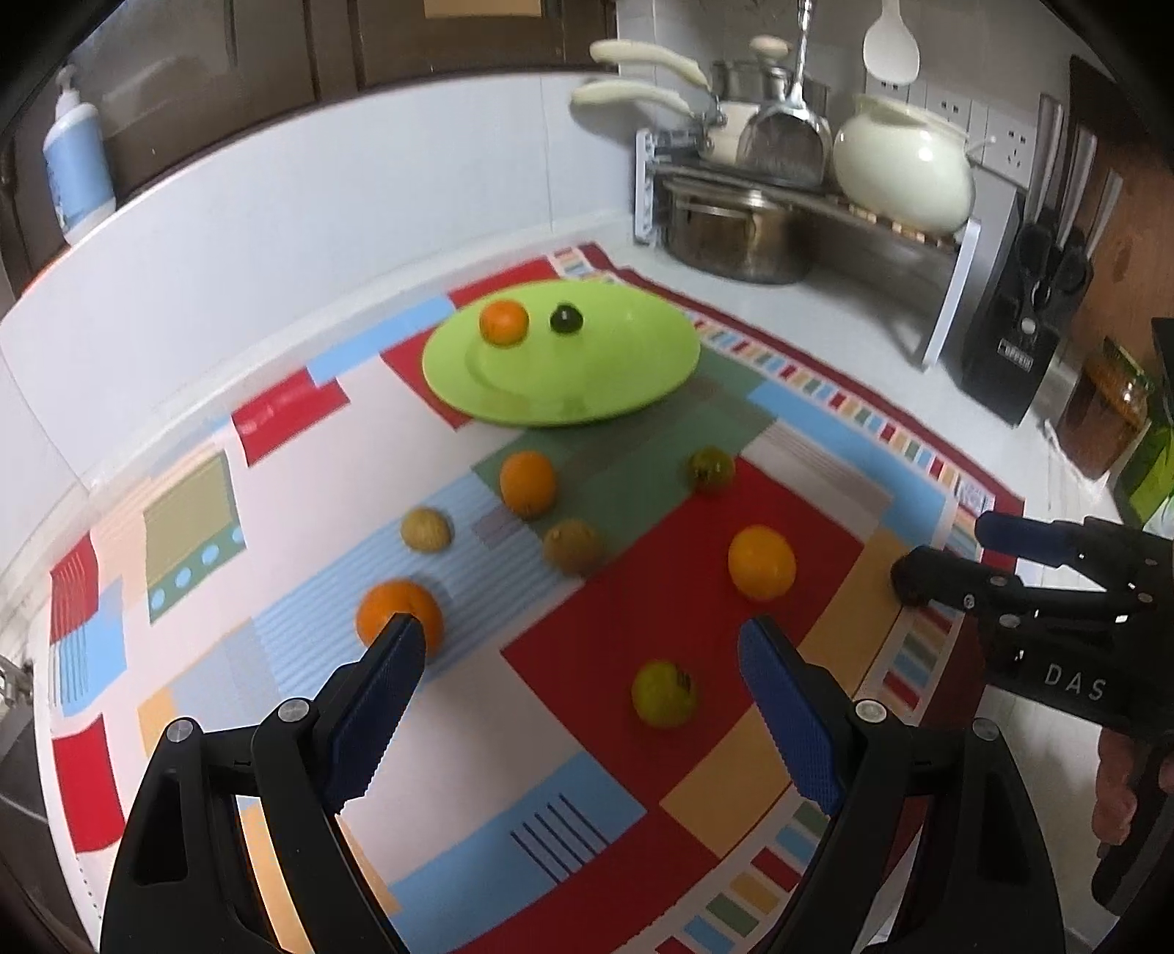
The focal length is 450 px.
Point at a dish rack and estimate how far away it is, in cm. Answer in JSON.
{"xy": [808, 191], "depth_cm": 34.6}
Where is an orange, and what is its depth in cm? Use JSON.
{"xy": [387, 599], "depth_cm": 18.0}
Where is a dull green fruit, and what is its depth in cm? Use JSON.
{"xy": [710, 468], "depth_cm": 24.1}
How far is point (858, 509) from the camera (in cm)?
24.5
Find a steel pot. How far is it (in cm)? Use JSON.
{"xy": [727, 232], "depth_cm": 41.7}
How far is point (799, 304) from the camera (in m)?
0.432
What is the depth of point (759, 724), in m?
0.171
